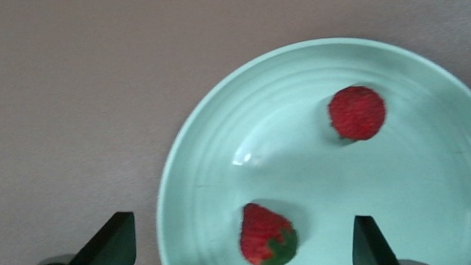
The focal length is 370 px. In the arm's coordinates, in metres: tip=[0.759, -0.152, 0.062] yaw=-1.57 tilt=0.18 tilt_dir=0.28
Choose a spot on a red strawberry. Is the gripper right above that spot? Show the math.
Red strawberry: at (268, 237)
Going straight down, the gripper lands at: (254, 213)
Offset right in the image ~ 0.008 m
Offset up in the image ~ -0.011 m
Image right, in the arm's axes = (cos(yaw), sin(yaw)) = (cos(-1.57), sin(-1.57)) = (0.001, -1.000)
Image up, in the arm's axes = (-sin(yaw), cos(yaw)) = (1.000, 0.001)
Move = offset right * image right + offset up * image up = 0.008 * (0.001, -1.000) + (-0.011) * (1.000, 0.001) = (-0.011, -0.008) m
Target = tip + move = (0.759, -0.152) + (-0.011, -0.008) = (0.748, -0.160) m
Distance to move = sqrt((-0.011)**2 + (-0.008)**2) = 0.014 m
Lined up (within 0.02 m)? 0.014 < 0.02, so yes
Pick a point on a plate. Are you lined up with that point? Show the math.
Plate: at (438, 180)
Going straight down, the gripper lands at: (254, 213)
Offset right in the image ~ 0.107 m
Offset up in the image ~ 0.015 m
Image right, in the arm's axes = (cos(yaw), sin(yaw)) = (cos(-1.57), sin(-1.57)) = (0.001, -1.000)
Image up, in the arm's axes = (-sin(yaw), cos(yaw)) = (1.000, 0.001)
Move = offset right * image right + offset up * image up = 0.107 * (0.001, -1.000) + 0.015 * (1.000, 0.001) = (0.015, -0.107) m
Target = tip + move = (0.759, -0.152) + (0.015, -0.107) = (0.774, -0.259) m
Distance to move = sqrt(0.015**2 + (-0.107)**2) = 0.108 m
Lined up (within 0.02 m)? 0.108 >= 0.02, so no
